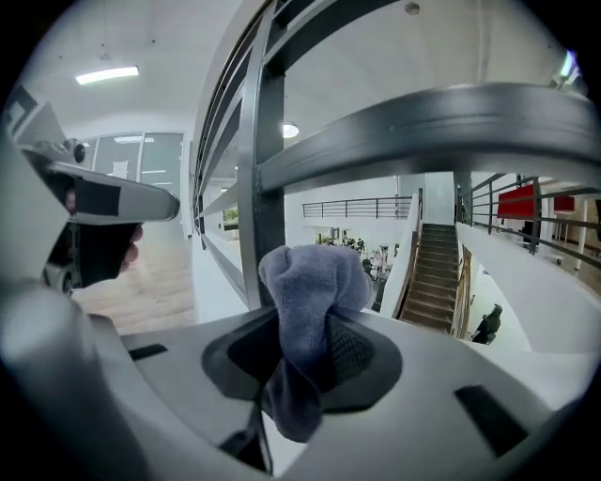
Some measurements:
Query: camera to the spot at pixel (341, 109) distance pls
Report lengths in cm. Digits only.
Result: 339
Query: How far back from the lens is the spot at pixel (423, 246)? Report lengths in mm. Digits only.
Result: 3664
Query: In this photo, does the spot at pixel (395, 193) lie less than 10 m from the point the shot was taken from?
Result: yes
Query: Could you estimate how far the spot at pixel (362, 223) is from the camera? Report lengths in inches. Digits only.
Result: 246
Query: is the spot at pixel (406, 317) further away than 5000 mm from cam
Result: no
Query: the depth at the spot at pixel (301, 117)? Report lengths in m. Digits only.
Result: 3.80
